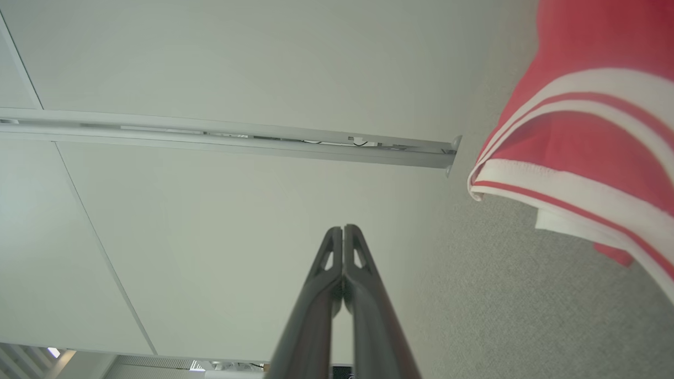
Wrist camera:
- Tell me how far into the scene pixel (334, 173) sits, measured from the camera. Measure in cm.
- 73.0 centimetres
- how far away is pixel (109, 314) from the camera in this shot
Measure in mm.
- 1017 millimetres
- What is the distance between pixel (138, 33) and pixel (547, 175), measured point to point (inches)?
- 30.2 inches
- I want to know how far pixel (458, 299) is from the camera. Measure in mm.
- 307 millimetres
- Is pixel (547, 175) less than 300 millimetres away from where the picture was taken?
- yep
